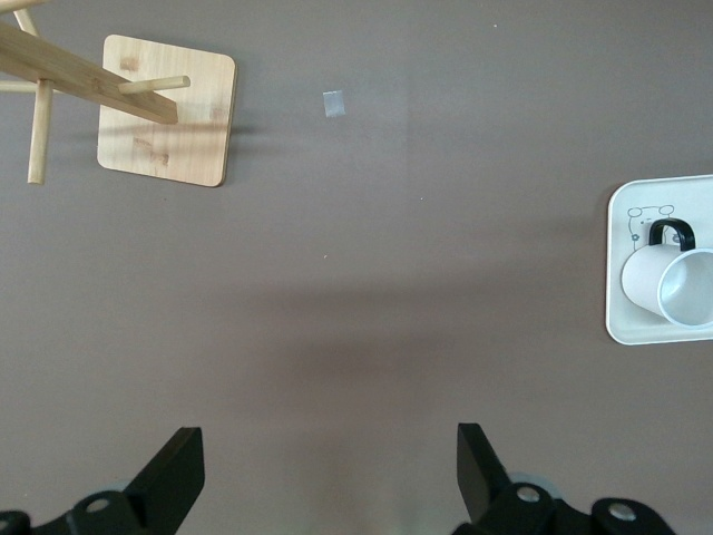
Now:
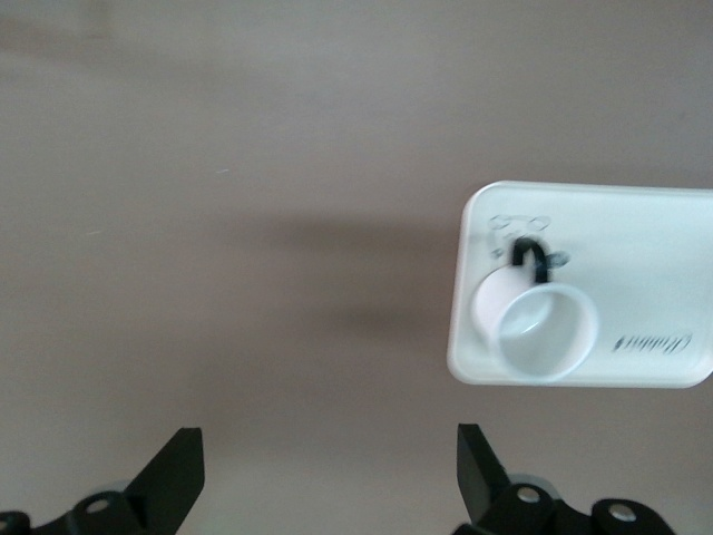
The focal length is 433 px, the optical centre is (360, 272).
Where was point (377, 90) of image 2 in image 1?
[533, 126]
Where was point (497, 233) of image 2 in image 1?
[633, 222]
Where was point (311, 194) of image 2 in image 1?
[489, 208]
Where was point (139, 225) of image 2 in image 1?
[361, 246]
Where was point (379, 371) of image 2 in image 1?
[549, 344]
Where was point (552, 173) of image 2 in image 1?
[672, 170]
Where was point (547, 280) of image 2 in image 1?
[694, 246]
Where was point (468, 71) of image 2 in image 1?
[599, 104]
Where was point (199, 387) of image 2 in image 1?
[407, 371]
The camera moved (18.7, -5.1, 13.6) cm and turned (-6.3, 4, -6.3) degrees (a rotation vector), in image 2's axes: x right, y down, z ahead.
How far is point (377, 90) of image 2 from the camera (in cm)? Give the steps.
Match in image 1: (533, 126)
Lens distortion: small
With the camera's turn undone = (533, 126) rotated by (6.3, -4, 6.3) degrees = (523, 95)
Parallax in x = 523 - 377 = 146 px
Pixels from centre = 523 - 360 = 163 px
Depth = (focal length × move right - pixels from centre × move ahead) / parallax = (433 × 18.7 - 163 × 13.6) / 146 = (8097.1 - 2216.8) / 146 = 5880.3 / 146 = 40.3 cm
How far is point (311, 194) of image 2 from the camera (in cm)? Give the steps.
Match in image 1: (489, 208)
Lens distortion: small
With the camera's turn undone = (489, 208) rotated by (6.3, -4, 6.3) degrees = (468, 173)
Parallax in x = 468 - 311 = 157 px
Pixels from centre = 468 - 360 = 108 px
Depth = (focal length × move right - pixels from centre × move ahead) / parallax = (433 × 18.7 - 108 × 13.6) / 157 = (8097.1 - 1468.8) / 157 = 6628.3 / 157 = 42.2 cm
